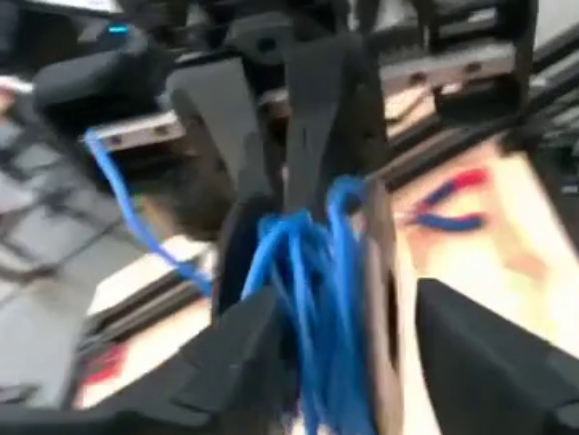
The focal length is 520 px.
* **the coil at pixel column 318, row 308 z distance from camera (millimetres):** 105
* **depth at pixel column 534, row 381 (millimetres):** 63
* **real distance the coil at pixel column 318, row 308 to pixel column 85, row 392 (millimetres):** 785
* **pixel column 178, row 317 z distance from camera (millimetres):** 744
* **pixel column 438, row 196 depth value (millimetres):** 542
* **camera-to-pixel column 23, row 345 distance (millimetres):** 2989
